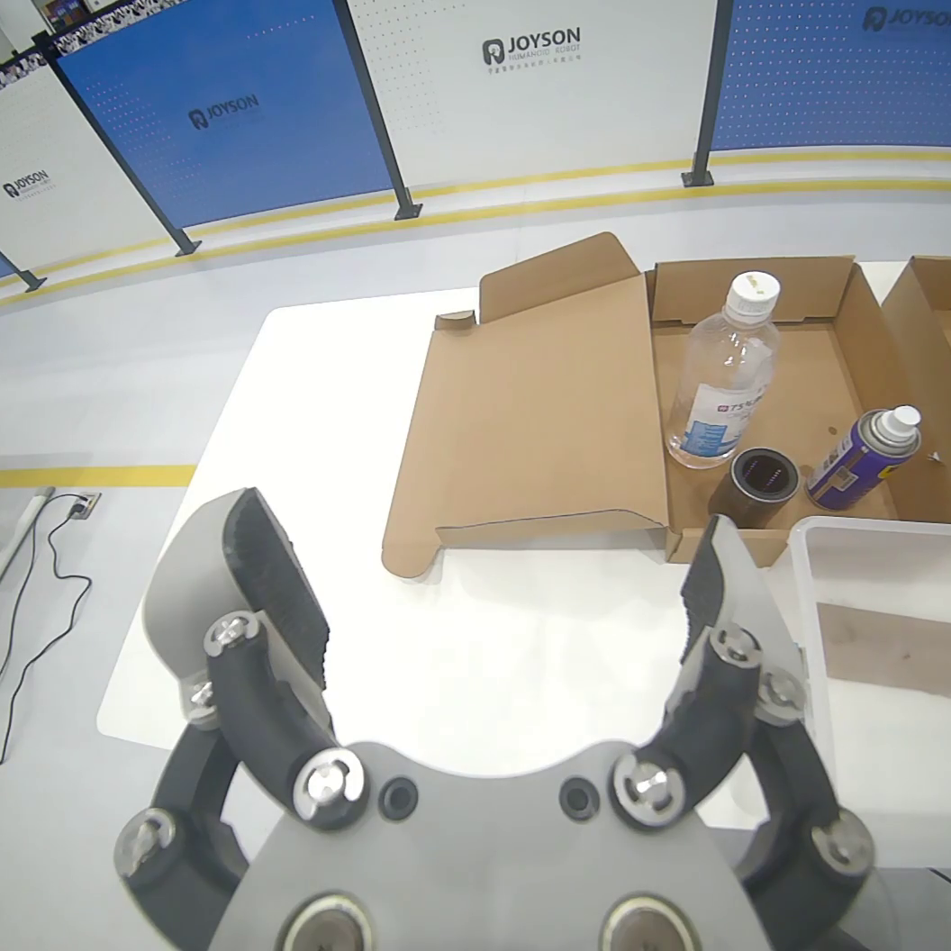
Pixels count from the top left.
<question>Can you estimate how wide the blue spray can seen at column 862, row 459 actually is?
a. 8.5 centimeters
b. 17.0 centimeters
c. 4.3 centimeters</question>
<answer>c</answer>
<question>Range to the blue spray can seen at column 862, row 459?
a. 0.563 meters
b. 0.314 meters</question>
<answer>b</answer>
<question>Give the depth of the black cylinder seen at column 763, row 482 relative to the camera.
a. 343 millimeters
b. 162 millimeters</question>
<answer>a</answer>
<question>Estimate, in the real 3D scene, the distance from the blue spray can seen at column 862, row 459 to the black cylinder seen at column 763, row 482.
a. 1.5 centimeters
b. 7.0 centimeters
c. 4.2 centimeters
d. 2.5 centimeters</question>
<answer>b</answer>
